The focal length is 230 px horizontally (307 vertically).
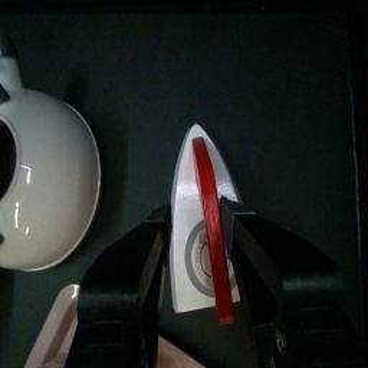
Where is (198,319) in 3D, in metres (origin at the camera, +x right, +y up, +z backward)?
(0.014, -0.089, -0.198)

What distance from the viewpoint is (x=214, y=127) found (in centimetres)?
21.2

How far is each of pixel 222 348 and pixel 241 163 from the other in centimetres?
12.4

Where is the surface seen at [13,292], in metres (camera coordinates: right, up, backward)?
(-0.160, -0.076, -0.210)

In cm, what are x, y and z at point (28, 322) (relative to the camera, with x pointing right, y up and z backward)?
(-14.4, -9.6, -20.7)

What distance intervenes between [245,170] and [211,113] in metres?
0.051

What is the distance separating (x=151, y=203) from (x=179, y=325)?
0.085 m

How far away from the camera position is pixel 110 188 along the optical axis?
0.213 metres

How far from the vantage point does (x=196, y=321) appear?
0.198 m

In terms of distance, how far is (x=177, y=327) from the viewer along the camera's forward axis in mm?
199

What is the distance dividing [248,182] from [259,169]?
0.014m

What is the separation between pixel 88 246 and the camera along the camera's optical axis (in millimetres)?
209

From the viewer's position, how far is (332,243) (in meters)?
0.197

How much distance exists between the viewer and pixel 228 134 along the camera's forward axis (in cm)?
21.1

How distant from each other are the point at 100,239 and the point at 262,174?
15.6cm

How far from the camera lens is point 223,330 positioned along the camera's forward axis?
0.639 ft

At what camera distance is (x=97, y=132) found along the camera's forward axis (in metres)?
0.219
